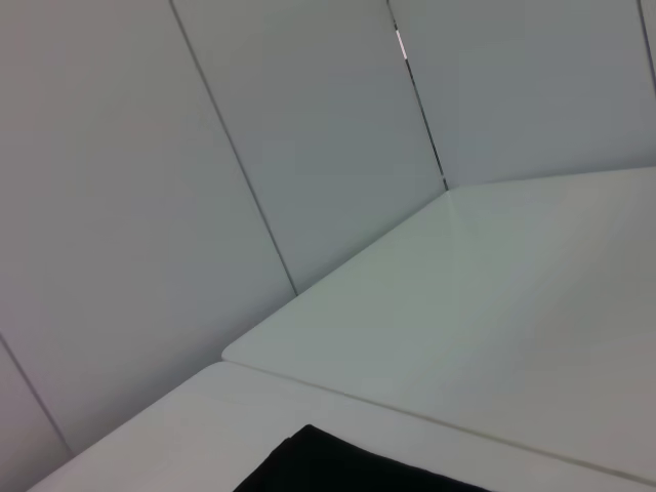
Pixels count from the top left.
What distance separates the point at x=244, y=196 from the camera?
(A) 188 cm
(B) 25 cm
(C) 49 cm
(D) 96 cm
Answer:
(D) 96 cm
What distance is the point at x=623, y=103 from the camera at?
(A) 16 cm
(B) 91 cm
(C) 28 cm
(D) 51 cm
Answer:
(B) 91 cm
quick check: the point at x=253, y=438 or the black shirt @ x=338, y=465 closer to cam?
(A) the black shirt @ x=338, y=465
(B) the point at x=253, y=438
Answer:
(A) the black shirt @ x=338, y=465
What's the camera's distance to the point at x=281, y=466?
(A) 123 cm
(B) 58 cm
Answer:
(B) 58 cm
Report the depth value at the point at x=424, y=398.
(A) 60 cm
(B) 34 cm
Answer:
(A) 60 cm
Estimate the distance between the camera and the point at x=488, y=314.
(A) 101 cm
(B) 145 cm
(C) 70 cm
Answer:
(C) 70 cm
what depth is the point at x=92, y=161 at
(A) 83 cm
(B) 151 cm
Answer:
(A) 83 cm
